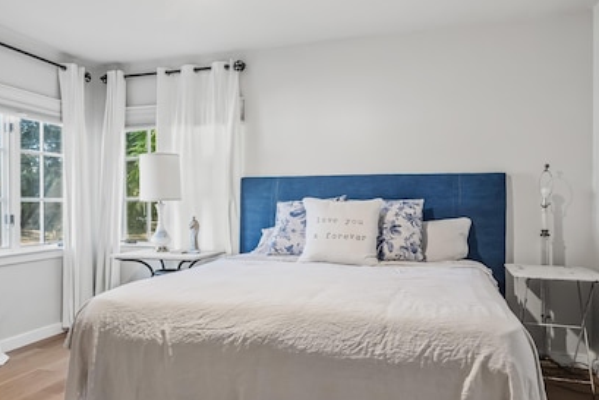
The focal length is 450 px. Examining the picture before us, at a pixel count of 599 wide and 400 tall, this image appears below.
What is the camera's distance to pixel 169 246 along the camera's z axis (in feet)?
13.0

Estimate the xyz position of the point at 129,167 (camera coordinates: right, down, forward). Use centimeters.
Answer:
(-160, -29, 434)

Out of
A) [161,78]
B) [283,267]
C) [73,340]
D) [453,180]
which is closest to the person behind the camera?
[73,340]

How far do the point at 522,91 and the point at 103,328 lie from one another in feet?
10.2

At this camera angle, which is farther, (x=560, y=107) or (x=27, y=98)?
(x=27, y=98)

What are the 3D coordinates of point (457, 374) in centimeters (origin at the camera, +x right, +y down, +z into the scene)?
(53, 59, 144)

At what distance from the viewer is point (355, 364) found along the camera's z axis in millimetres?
1562

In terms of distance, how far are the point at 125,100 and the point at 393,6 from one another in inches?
102

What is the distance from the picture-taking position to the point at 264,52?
3.92 metres

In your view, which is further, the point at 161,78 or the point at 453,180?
the point at 161,78

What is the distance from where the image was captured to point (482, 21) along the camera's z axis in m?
3.31

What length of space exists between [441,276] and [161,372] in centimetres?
151

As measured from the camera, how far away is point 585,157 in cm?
310

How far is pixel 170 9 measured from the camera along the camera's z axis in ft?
10.5

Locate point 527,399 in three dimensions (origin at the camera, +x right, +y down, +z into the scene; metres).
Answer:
(0.72, 0.63, 1.33)

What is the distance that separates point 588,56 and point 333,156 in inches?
76.0

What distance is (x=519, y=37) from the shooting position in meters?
3.28

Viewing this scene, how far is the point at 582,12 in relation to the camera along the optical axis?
10.3ft

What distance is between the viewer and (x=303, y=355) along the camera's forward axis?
1627mm

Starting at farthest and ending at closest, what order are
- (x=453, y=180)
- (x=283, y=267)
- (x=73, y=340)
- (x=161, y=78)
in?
(x=161, y=78) > (x=453, y=180) > (x=283, y=267) > (x=73, y=340)

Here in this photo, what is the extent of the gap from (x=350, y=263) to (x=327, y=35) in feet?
6.08

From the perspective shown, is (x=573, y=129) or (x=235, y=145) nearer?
(x=573, y=129)

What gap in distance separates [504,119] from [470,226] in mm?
825
